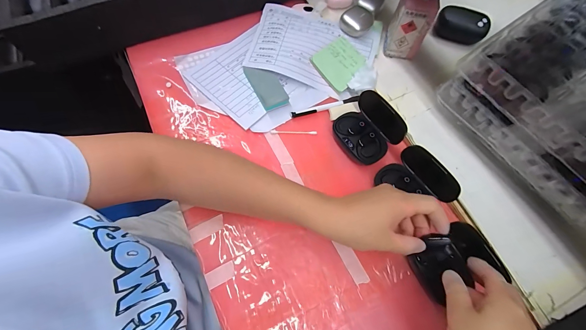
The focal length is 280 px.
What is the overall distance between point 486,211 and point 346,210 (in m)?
0.245

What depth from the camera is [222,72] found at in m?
0.459

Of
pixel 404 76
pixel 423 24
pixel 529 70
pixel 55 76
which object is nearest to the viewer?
pixel 529 70

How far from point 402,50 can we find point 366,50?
0.059 m

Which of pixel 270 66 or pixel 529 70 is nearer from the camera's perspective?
pixel 529 70

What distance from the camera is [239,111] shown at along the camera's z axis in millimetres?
429

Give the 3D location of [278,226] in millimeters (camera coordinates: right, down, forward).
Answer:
(-20, 84, 378)

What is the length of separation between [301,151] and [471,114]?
0.824 feet

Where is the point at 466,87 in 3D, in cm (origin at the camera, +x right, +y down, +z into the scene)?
(23.3, -10.4, 37.3)

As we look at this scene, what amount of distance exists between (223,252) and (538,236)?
42.9 centimetres

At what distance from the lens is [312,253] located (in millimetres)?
365

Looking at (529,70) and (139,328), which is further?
(529,70)

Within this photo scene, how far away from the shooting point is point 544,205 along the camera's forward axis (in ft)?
1.319

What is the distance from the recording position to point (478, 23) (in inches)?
18.62

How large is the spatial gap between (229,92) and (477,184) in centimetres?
40.3

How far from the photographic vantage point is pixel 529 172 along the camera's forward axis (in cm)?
35.5

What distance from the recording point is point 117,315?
0.215 metres

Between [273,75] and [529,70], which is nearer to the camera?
[529,70]

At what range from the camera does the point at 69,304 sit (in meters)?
0.187

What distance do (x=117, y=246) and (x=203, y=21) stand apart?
16.37 inches

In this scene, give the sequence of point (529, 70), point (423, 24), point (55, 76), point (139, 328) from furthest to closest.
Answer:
point (55, 76) → point (423, 24) → point (529, 70) → point (139, 328)

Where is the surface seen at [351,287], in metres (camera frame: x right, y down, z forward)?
(0.075, 0.155, 0.351)

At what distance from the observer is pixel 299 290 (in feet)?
1.130
